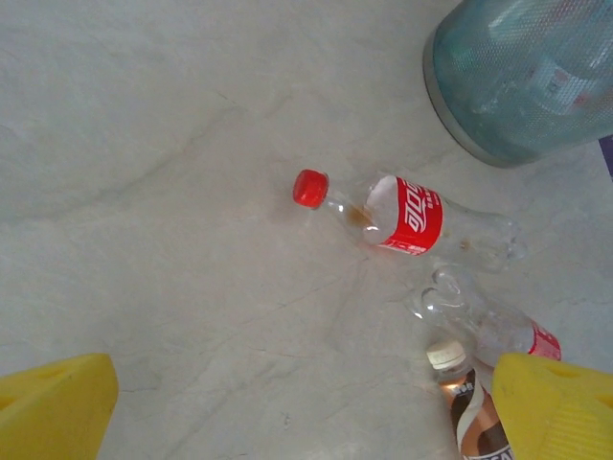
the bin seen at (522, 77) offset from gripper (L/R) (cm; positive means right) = 21.1
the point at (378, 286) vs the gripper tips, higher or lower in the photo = higher
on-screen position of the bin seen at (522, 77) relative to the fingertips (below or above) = above
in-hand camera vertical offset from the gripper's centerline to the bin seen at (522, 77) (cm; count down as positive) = -4.9
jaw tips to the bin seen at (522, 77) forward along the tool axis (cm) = 31.5
